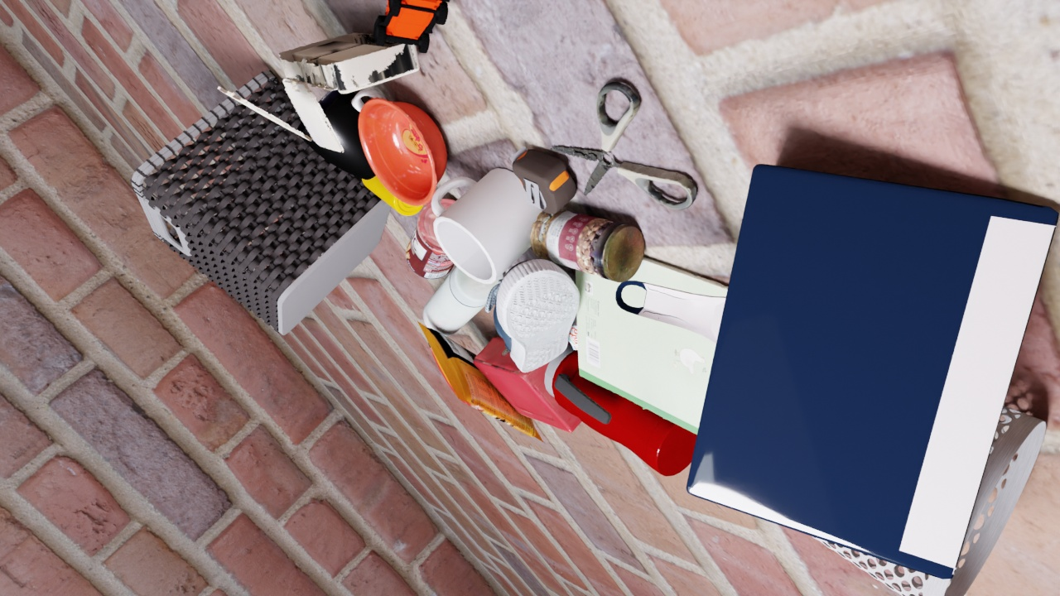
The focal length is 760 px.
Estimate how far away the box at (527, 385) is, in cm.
106.1
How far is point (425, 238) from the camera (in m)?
0.95
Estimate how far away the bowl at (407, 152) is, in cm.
87.0
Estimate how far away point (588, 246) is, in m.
0.72
